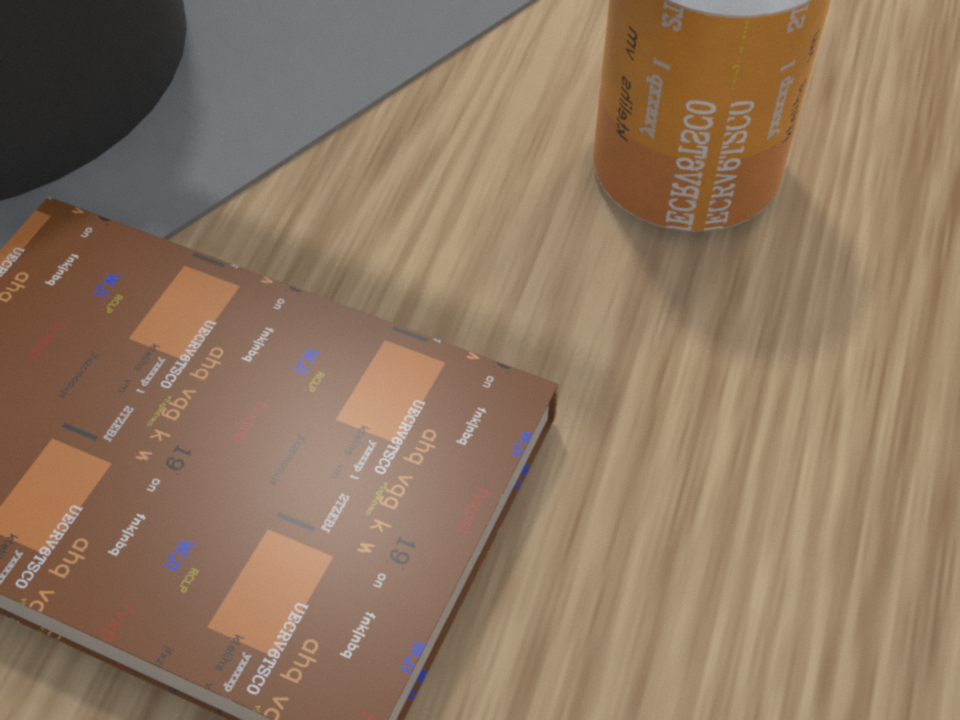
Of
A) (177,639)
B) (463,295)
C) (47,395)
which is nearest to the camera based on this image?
(177,639)

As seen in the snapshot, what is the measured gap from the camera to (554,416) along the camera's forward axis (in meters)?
0.437

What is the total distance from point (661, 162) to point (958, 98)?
0.516 ft

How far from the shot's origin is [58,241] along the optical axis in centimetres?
45.8

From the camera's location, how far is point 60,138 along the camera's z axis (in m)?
0.491

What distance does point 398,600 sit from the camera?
0.377 m

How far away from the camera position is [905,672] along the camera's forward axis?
39.0cm

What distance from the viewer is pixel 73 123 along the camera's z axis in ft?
1.610

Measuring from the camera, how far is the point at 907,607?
402 mm

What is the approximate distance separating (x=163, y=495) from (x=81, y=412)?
0.142ft

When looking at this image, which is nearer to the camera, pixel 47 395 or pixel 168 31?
pixel 47 395

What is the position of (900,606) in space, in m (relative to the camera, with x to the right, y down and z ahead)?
(0.131, 0.077, 0.402)

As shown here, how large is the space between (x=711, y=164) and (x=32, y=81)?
24.5 cm

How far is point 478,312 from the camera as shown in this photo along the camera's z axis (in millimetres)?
470

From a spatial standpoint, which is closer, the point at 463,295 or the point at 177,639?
the point at 177,639

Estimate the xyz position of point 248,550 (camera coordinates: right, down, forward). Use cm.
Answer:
(-6.9, 5.7, 38.6)

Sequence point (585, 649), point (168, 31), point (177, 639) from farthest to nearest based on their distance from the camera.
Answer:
point (168, 31) > point (585, 649) > point (177, 639)

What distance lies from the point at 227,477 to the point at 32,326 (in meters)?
0.093

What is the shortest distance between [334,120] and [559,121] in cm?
9.2

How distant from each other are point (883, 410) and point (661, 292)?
0.292ft

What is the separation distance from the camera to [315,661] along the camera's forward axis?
1.201ft

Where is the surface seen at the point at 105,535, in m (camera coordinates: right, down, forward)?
(-0.113, 0.053, 0.389)

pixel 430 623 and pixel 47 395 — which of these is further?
pixel 47 395
